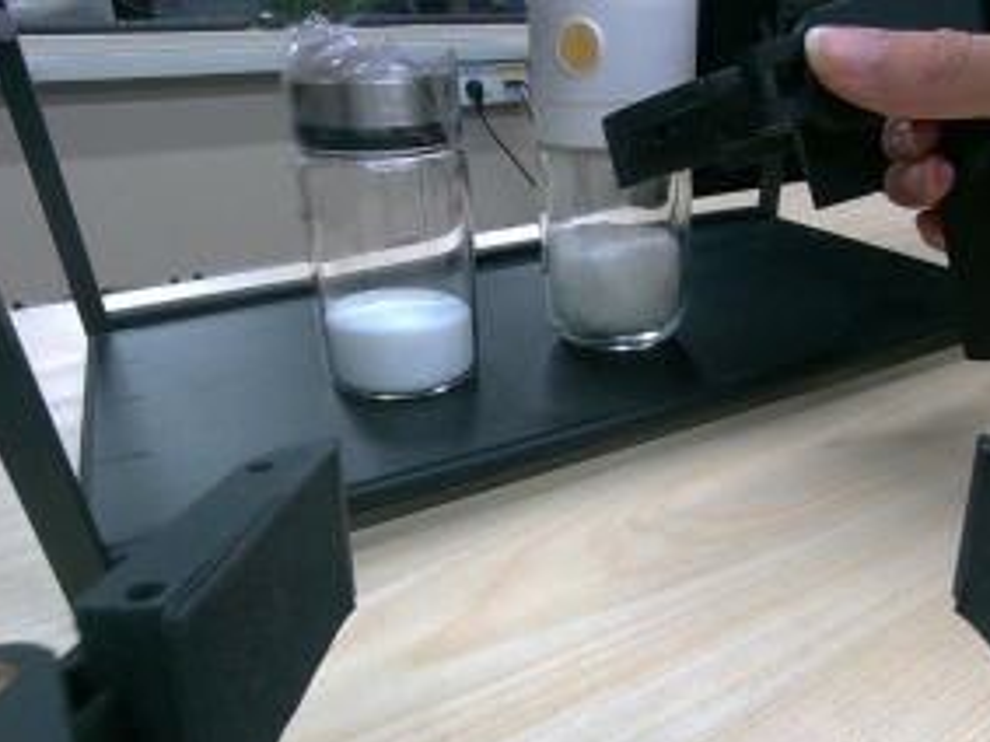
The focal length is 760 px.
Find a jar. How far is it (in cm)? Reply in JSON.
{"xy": [376, 117], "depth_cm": 22.7}
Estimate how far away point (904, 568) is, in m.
0.204
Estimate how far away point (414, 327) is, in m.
0.261
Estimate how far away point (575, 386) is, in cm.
28.4
